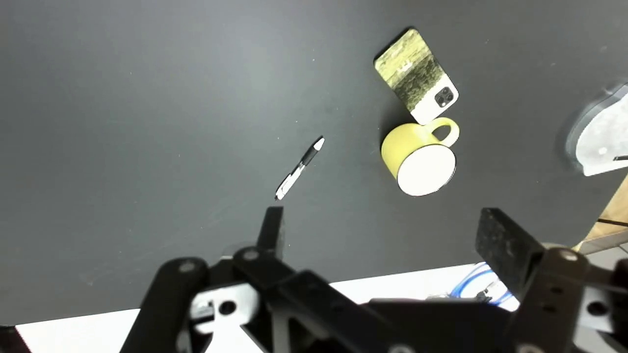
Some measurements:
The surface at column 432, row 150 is 8.8 cm above the work surface.
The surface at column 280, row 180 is 0.0 cm above the work surface.
